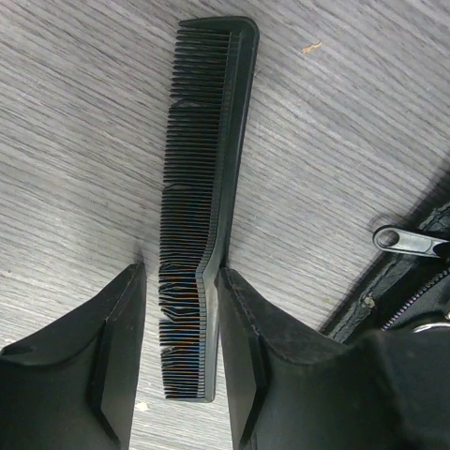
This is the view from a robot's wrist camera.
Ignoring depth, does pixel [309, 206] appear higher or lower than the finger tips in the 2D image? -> higher
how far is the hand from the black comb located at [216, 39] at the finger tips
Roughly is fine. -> 3 inches
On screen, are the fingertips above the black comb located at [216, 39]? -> no
